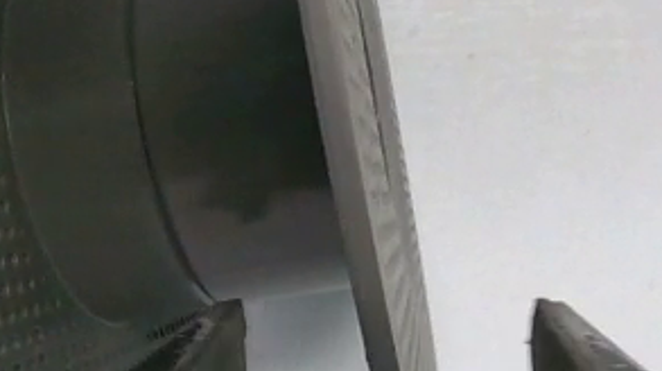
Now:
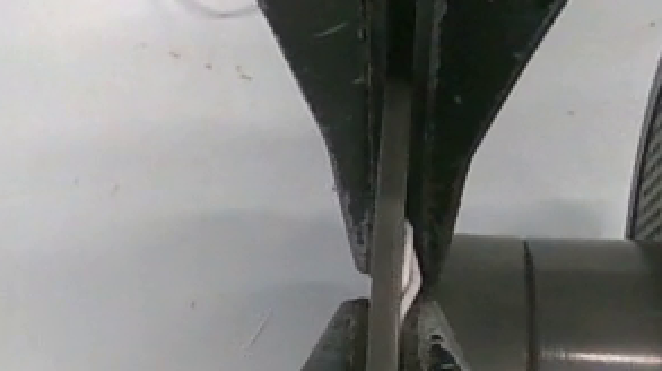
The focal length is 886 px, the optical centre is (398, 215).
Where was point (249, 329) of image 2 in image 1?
out of view
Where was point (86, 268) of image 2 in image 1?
out of view
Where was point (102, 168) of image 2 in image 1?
out of view
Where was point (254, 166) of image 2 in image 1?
out of view
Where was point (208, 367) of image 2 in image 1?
out of view
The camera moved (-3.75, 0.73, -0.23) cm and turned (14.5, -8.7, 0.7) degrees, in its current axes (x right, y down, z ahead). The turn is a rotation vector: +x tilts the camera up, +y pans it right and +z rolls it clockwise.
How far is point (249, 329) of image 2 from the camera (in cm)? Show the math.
Match in image 1: out of view, so can't triangulate
Depth by eye ≈ 31.7 cm
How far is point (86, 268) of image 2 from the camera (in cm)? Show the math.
Match in image 1: out of view, so can't triangulate
Depth by eye ≈ 33.4 cm
